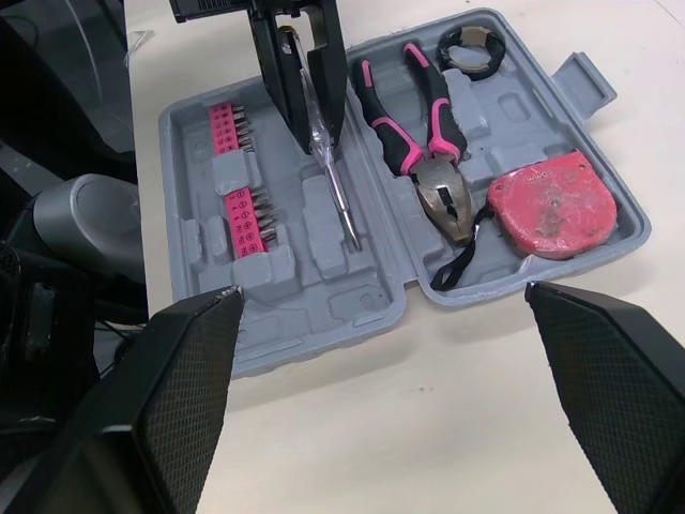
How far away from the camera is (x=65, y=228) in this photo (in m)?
0.356

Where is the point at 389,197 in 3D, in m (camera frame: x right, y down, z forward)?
(0.026, -0.034, 0.237)

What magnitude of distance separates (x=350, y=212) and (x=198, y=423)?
178 mm

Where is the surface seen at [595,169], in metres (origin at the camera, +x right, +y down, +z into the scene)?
(0.139, -0.048, 0.227)

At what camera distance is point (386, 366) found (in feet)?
0.699

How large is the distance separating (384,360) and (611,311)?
0.501 ft

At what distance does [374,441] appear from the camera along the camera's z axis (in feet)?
0.654

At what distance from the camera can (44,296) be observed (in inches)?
11.62

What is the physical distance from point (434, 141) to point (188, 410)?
8.46 inches

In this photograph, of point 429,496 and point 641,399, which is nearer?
point 641,399

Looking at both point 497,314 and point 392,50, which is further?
point 392,50

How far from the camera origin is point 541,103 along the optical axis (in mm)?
254

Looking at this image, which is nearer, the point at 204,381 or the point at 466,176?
the point at 204,381

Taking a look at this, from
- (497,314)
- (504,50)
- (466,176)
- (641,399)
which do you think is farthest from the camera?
(504,50)

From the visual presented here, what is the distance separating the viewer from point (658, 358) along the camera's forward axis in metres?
0.061

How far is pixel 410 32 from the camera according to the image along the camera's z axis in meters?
0.291

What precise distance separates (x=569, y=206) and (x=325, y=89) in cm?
14.0

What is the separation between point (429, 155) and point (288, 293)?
0.389 ft

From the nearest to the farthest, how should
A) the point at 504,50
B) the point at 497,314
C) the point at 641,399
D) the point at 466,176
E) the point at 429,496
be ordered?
the point at 641,399 < the point at 429,496 < the point at 497,314 < the point at 466,176 < the point at 504,50

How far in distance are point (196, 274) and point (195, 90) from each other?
16.3cm

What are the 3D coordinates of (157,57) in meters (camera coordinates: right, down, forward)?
(-0.155, -0.167, 0.349)

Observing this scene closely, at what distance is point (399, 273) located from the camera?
217 millimetres

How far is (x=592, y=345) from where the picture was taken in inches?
2.90
